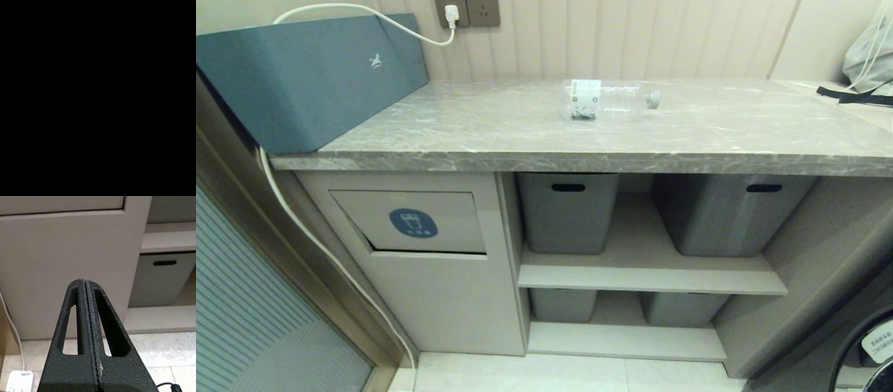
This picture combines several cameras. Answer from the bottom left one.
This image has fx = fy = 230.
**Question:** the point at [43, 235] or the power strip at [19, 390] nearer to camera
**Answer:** The point at [43, 235] is nearer.

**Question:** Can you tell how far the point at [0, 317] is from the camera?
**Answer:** Close to 72 centimeters.

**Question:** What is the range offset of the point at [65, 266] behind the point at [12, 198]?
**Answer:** 16 centimeters behind.

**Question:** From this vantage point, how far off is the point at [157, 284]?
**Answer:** It's about 89 centimeters away.

